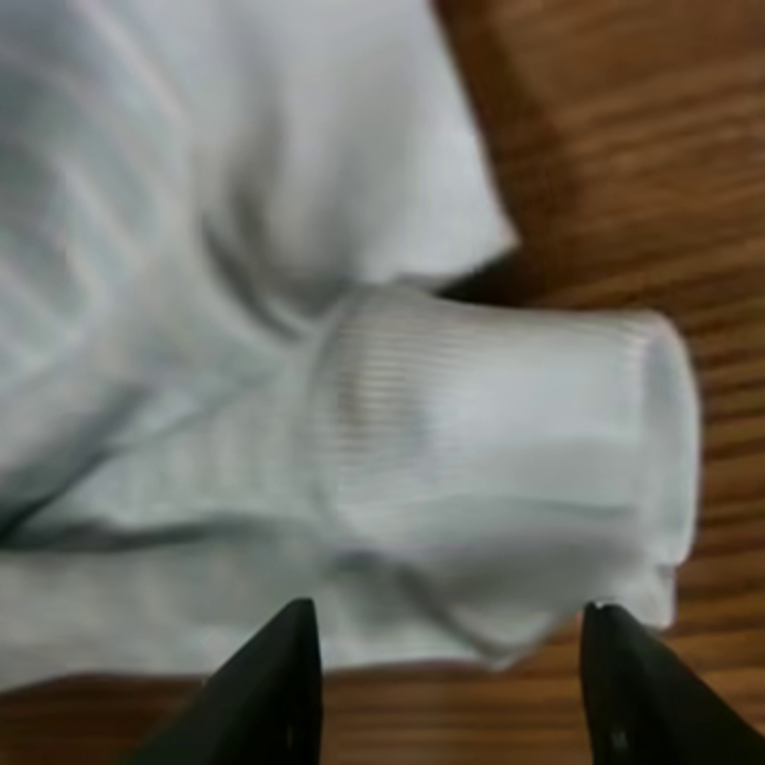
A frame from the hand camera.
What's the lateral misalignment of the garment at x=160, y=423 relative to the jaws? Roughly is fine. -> 5 cm to the left
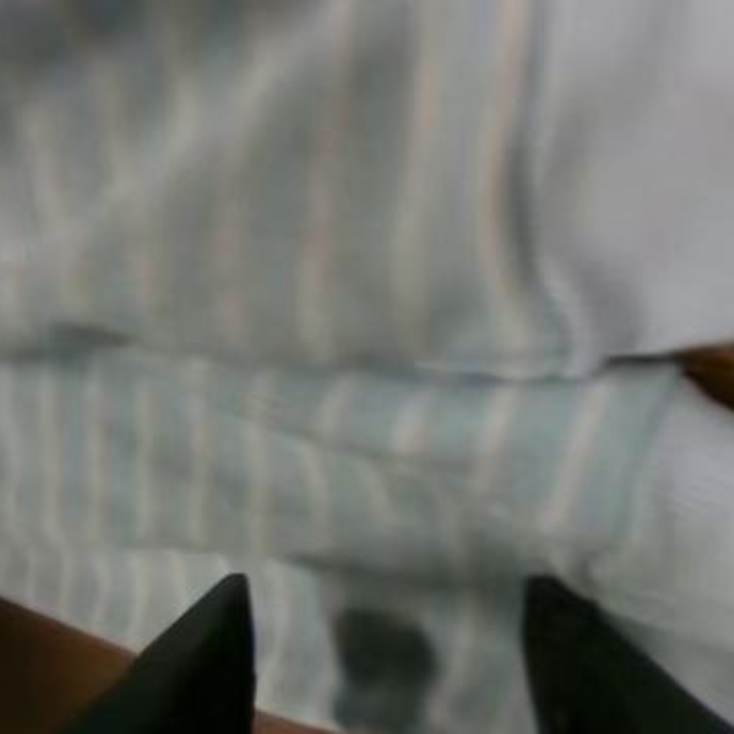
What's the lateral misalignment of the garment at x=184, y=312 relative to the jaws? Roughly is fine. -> 3 cm to the left
